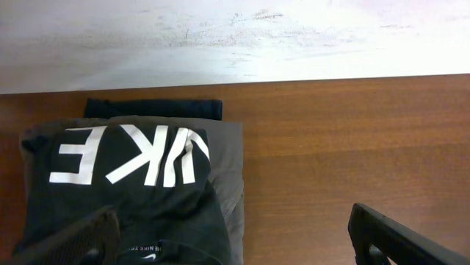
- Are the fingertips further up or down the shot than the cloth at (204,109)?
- In the shot, the fingertips appear further down.
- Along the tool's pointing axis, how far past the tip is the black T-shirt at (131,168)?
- Close to 0.165 m.
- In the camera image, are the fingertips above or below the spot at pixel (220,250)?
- The fingertips appear above the spot at pixel (220,250) in the camera image.
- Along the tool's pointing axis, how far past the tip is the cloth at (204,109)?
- Close to 0.333 m.
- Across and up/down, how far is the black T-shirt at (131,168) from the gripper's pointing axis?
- Go 0.125 m to the left and 0.091 m down.
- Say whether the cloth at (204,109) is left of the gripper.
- yep
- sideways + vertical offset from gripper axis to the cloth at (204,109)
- The in-plane displacement from the gripper axis to the cloth at (204,109) amounts to 0.056 m to the left and 0.079 m down.
